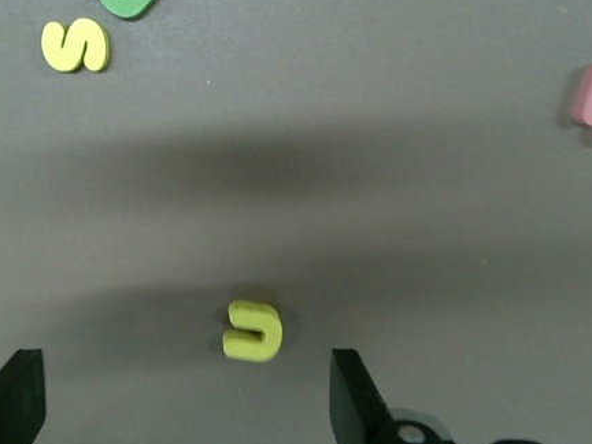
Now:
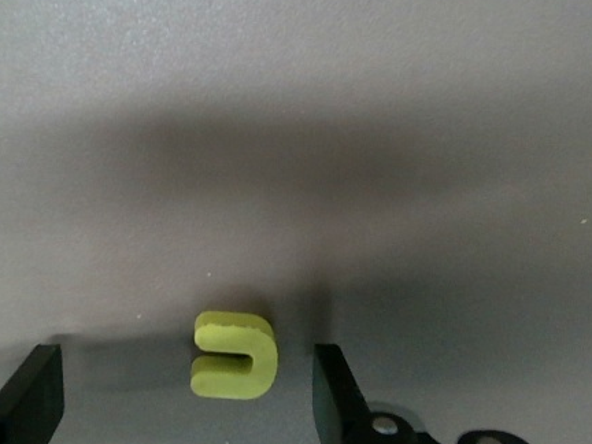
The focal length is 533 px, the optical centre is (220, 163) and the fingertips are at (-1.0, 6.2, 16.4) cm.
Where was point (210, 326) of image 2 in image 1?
[238, 310]
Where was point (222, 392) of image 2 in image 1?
[243, 355]
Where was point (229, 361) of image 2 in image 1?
[249, 334]
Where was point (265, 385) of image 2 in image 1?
[272, 352]
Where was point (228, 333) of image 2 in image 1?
[250, 316]
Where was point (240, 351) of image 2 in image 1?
[257, 329]
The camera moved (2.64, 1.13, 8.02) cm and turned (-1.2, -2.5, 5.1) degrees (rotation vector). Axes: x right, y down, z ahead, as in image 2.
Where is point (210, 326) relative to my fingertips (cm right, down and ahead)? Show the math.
Match in image 1: (238, 310)
Lens distortion: small
With the camera's turn undone = (238, 310) rotated by (1.2, 2.5, -5.1) degrees = (274, 295)
Shift in x = 274 - 210 = 64 px
Pixels from centre = 274 - 220 = 54 px
Depth = (focal length · move right - pixels from centre · move ahead) / shift = (533 · 2.64 - 54 · 8.02) / 64 = (1407.12 - 433.08) / 64 = 974.04 / 64 = 15.2 cm
Right of the camera = (x - centre x) · depth / focal length = (210 - 220) · 15.2 / 533 = -0.3 cm
Down from the camera = (y - centre y) · depth / focal length = (326 - 163) · 15.2 / 533 = 4.6 cm
From the fingertips = (right, down, depth) - fingertips = (-0.3, 4.6, 15.2) - (-1.0, 6.2, 16.4) = (0.7, -1.6, -1.2) cm
Between the fingers? maybe
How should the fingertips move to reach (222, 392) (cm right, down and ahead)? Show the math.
Match in image 1: (243, 355)
Lens distortion: small
With the camera's turn undone = (243, 355) rotated by (1.2, 2.5, -5.1) degrees = (283, 339)
Shift in x = 283 - 222 = 61 px
Pixels from centre = 283 - 220 = 63 px
Depth = (focal length · move right - pixels from centre · move ahead) / shift = (533 · 2.64 - 63 · 8.02) / 61 = (1407.12 - 505.26) / 61 = 901.86 / 61 = 14.8 cm
Right of the camera = (x - centre x) · depth / focal length = (222 - 220) · 14.8 / 533 = 0.1 cm
Down from the camera = (y - centre y) · depth / focal length = (392 - 163) · 14.8 / 533 = 6.4 cm
From the fingertips = (right, down, depth) - fingertips = (0.1, 6.4, 14.8) - (-1.0, 6.2, 16.4) = (1.1, 0.2, -1.6) cm
Between the fingers? yes
